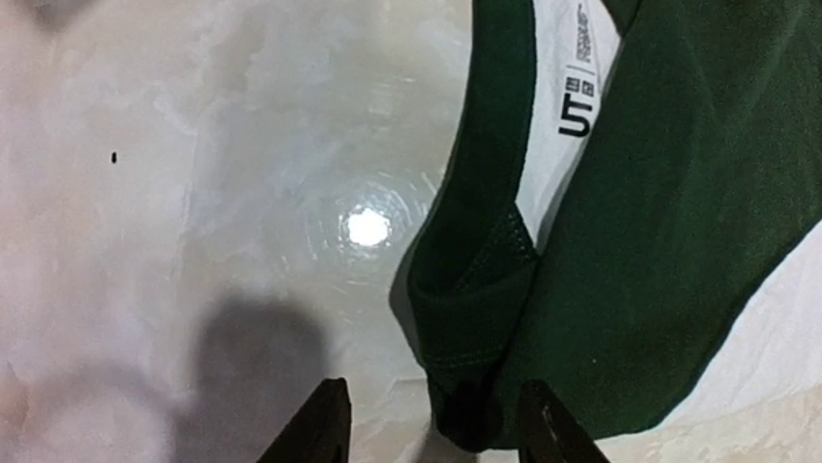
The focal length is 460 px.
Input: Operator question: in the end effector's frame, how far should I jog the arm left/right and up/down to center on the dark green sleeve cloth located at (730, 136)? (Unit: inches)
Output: The sideways and vertical offset from the gripper's axis to the dark green sleeve cloth located at (730, 136) is 5 in to the right and 1 in up.
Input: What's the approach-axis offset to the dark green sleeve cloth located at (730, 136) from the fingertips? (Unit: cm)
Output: 9 cm from the fingertips.
